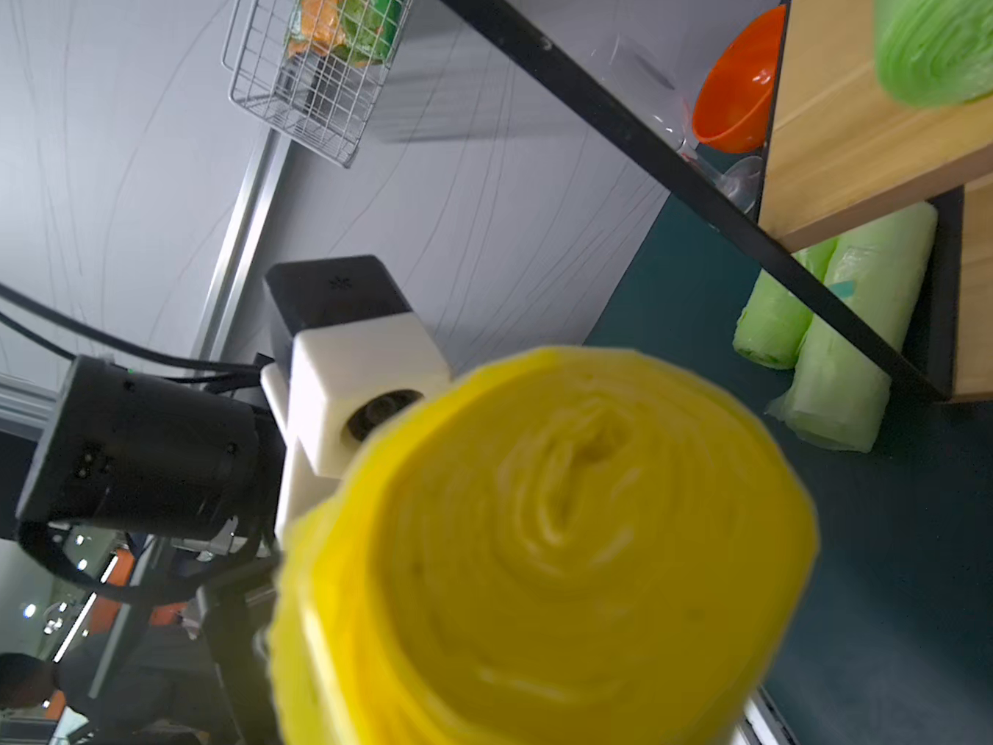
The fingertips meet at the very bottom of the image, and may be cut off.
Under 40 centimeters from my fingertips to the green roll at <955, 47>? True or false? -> True
